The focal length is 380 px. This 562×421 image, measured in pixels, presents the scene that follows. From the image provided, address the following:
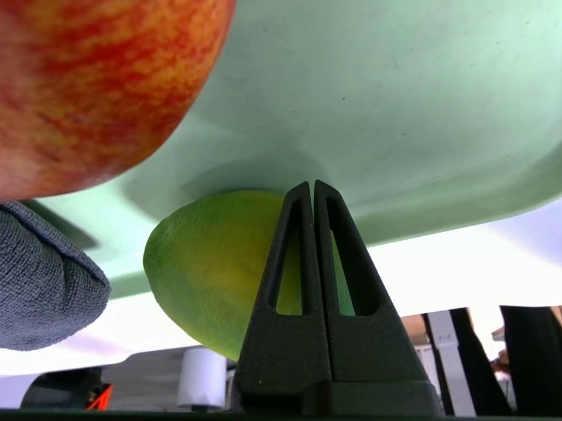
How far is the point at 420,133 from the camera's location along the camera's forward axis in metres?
0.13

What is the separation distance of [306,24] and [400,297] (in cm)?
19.6

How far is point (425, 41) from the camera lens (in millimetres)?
102

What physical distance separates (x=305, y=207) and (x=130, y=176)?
0.08 metres

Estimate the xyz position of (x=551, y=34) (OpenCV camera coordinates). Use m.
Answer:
(0.071, -0.047, 0.100)

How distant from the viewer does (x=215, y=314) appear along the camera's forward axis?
113 mm

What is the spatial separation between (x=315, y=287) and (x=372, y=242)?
0.09 metres

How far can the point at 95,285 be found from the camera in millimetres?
171

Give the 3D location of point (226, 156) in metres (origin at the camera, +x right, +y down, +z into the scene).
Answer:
(-0.020, -0.019, 0.138)

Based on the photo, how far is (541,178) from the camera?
0.462ft

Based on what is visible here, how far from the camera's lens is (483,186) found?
150 mm

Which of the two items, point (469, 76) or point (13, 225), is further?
point (13, 225)

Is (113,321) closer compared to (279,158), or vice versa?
(279,158)

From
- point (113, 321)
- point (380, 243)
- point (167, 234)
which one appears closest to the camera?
point (167, 234)

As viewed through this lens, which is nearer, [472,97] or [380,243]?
[472,97]

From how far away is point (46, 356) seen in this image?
38.0 cm

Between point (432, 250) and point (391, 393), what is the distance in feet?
0.49

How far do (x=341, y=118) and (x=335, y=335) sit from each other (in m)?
0.07

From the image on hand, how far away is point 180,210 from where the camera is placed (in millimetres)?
128

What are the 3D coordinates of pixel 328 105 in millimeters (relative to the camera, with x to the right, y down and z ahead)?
(15, -33, 119)

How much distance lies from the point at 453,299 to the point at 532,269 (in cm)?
5.3

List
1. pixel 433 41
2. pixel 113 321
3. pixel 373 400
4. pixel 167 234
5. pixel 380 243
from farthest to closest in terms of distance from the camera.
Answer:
pixel 113 321 → pixel 380 243 → pixel 167 234 → pixel 433 41 → pixel 373 400

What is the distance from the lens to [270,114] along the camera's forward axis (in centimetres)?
12.3
